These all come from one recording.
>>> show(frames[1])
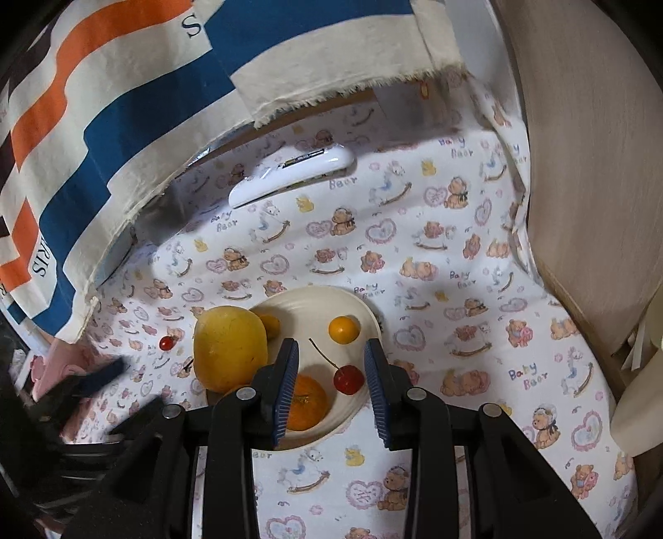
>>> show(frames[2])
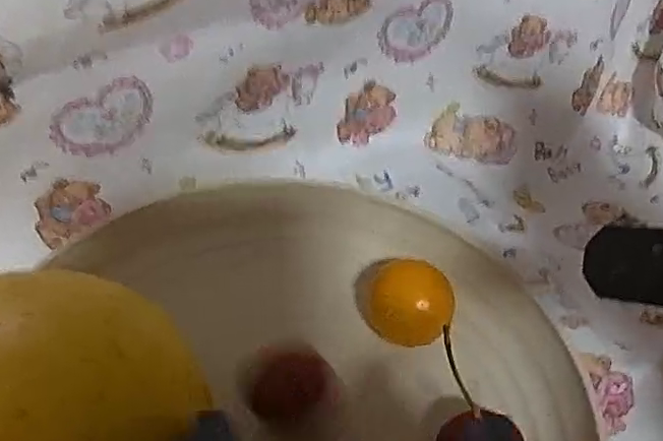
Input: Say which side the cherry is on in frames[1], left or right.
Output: Left
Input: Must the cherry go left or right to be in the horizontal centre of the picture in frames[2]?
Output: Left
